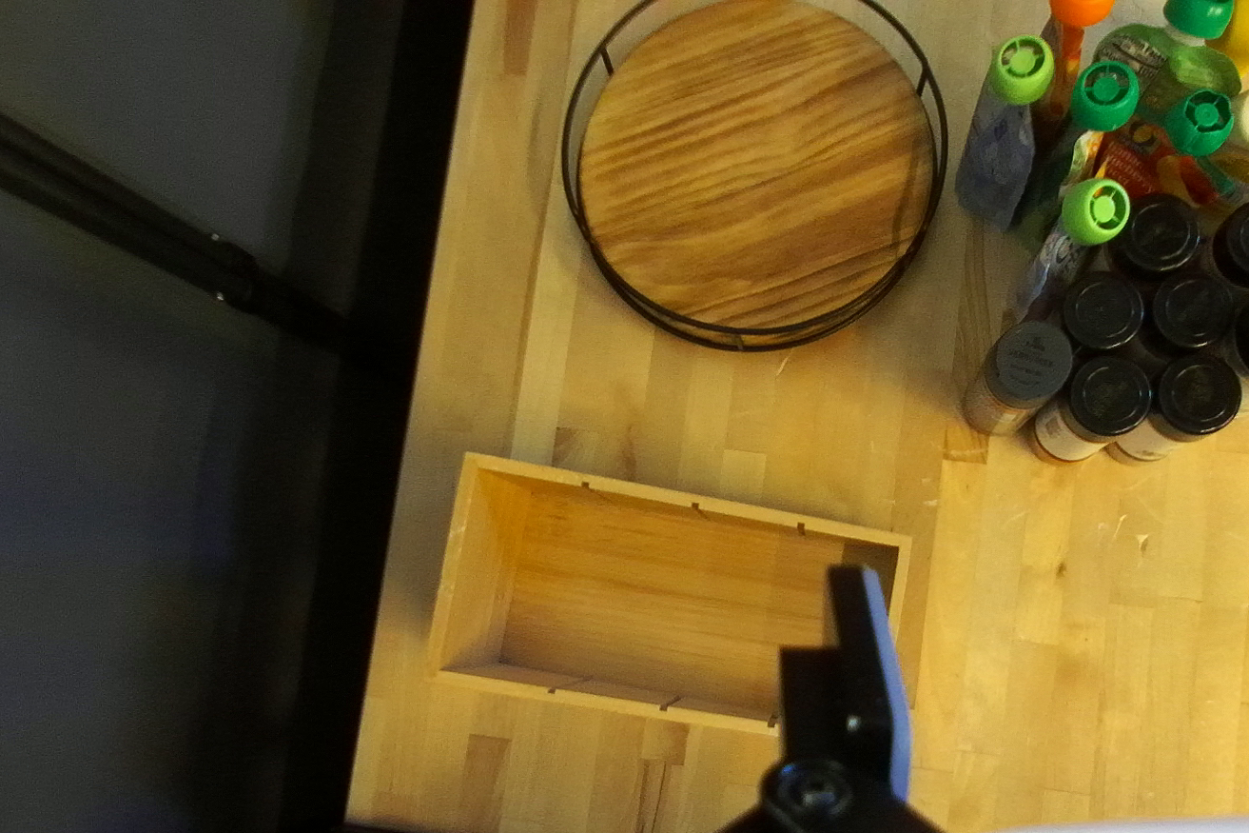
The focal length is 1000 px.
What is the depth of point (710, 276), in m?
0.637
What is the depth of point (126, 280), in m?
0.621
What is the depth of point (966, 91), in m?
0.662
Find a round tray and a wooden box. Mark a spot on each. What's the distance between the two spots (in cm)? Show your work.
Round tray: at (752, 148), depth ≈ 64.2 cm
Wooden box: at (632, 590), depth ≈ 63.9 cm
Offset across the image ≈ 29.5 cm
Depth offset = 64.2 - 63.9 = 0.3 cm
Straight-line distance = √(offset across the image² + depth offset²) = √(29.5² + 0.3²) = 29.5 cm
